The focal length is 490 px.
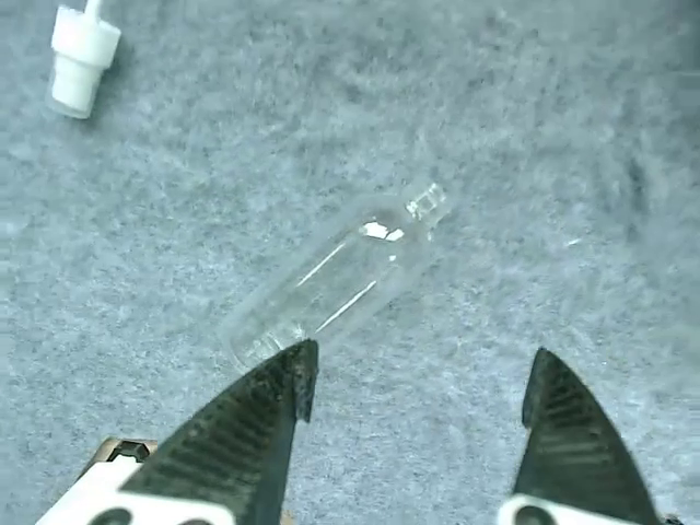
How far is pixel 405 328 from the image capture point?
22.9cm

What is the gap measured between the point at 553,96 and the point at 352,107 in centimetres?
8.1

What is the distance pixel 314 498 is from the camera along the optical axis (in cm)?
26.1

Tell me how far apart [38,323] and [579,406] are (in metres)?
0.258

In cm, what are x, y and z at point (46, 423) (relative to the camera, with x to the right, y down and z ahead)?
(-17.2, 8.8, 26.9)

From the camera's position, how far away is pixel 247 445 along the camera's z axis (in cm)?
8.8

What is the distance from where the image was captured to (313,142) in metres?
0.213

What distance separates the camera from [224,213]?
0.741 feet

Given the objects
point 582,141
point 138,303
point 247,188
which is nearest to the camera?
point 582,141

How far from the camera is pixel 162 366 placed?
0.823 ft

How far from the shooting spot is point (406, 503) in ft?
0.837

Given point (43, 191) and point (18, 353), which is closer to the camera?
point (43, 191)

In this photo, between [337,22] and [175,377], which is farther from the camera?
[175,377]

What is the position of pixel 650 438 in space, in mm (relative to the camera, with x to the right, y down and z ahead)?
(133, 81, 229)

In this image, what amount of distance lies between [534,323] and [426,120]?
0.101 metres

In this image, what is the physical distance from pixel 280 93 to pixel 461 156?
0.265 ft

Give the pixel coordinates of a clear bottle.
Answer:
[334,279]

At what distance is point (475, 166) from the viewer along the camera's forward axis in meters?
0.207
